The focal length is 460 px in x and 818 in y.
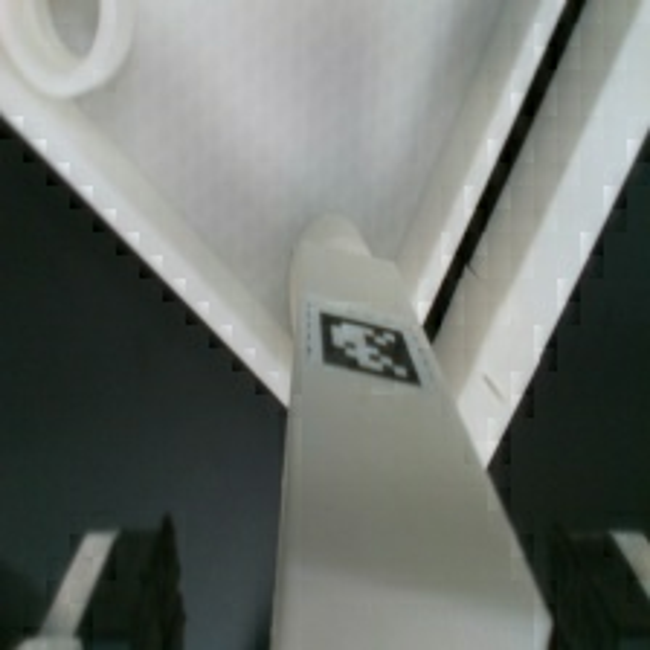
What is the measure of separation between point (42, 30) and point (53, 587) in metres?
0.130

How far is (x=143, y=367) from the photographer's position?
18.5 cm

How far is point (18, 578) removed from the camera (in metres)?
0.194

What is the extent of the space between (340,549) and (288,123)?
133 mm

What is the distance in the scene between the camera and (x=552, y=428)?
220 mm

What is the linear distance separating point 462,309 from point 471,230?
0.065ft

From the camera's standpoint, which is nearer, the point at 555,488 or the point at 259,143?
the point at 259,143

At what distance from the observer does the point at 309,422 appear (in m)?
0.073

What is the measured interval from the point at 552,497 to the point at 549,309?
79 mm

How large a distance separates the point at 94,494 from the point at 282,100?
120mm

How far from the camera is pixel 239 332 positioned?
15.8cm

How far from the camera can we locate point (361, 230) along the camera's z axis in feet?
0.609

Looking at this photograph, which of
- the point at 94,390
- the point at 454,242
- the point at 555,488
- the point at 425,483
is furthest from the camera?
the point at 555,488

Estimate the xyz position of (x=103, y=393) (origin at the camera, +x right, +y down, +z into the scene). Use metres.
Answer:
(-0.091, 0.017, 0.184)

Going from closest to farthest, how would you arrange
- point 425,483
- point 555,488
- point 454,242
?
point 425,483 → point 454,242 → point 555,488

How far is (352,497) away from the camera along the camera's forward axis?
0.063m

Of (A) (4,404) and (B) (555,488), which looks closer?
(A) (4,404)

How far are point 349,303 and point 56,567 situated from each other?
0.156 m

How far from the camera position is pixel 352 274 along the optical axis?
136 mm

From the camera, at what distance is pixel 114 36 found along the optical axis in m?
0.140

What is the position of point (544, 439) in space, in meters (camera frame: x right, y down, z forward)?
(0.103, 0.032, 0.221)

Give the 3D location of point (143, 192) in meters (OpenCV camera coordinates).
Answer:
(-0.065, -0.025, 0.161)

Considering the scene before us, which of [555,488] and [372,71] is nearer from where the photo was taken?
[372,71]
